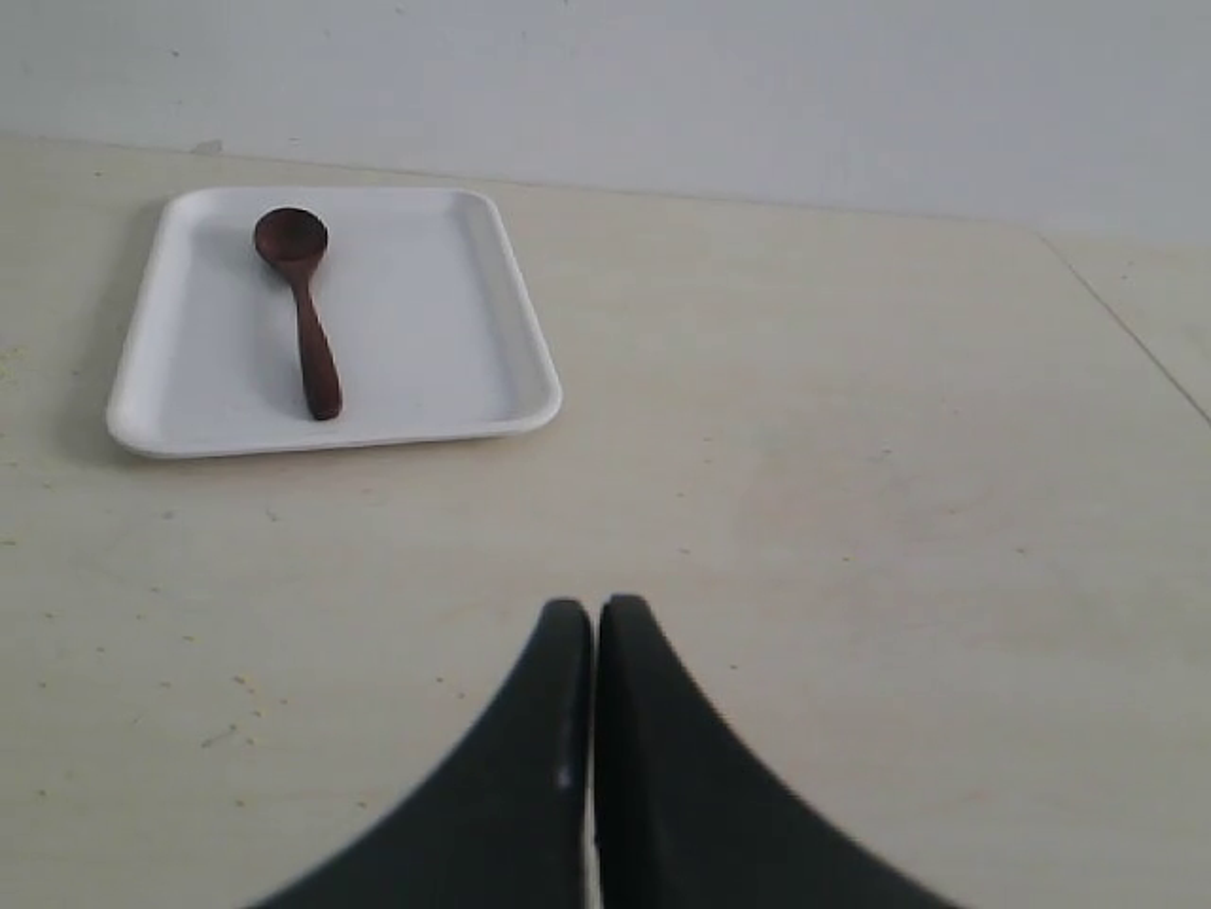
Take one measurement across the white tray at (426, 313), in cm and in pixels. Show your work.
Real size ~ 19.5 cm
Opposite edges: (133, 321), (536, 321)
Apparent size = 536 - 133 = 403 px
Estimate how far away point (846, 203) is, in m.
0.673
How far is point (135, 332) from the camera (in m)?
0.447
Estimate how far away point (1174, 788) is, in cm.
31.7
